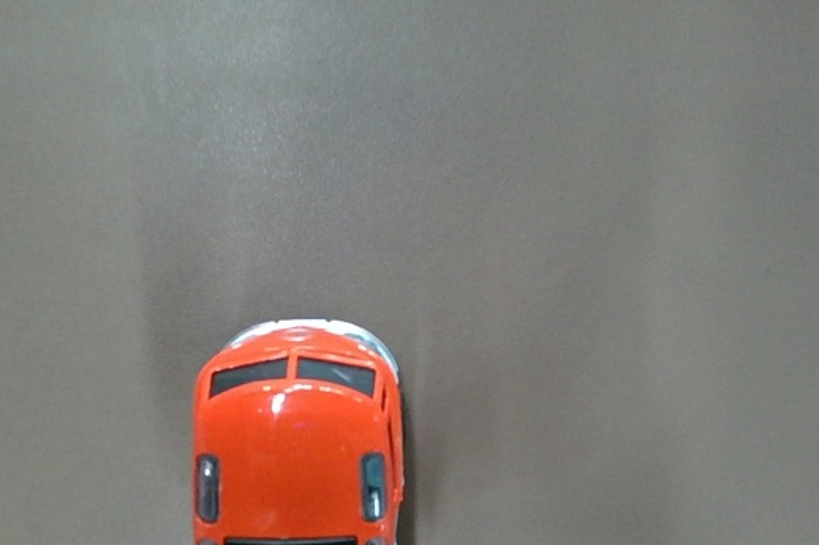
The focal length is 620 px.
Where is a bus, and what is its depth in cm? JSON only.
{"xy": [296, 402], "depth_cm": 12.1}
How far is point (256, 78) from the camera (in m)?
0.168
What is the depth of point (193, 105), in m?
0.169
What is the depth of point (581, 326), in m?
0.171
